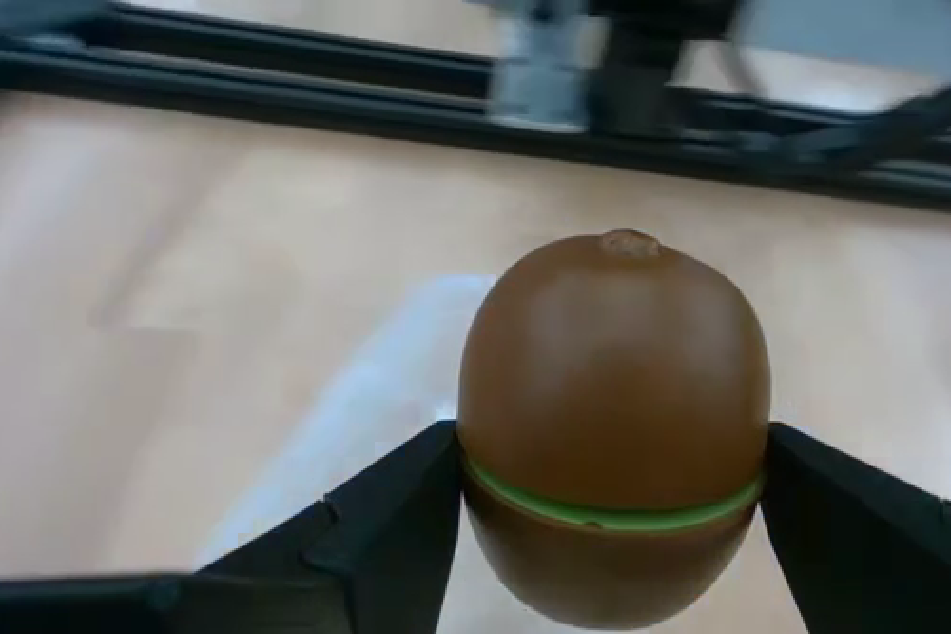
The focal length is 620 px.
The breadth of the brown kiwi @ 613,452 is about 4.6 cm.
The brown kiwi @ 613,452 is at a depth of 8.2 cm.
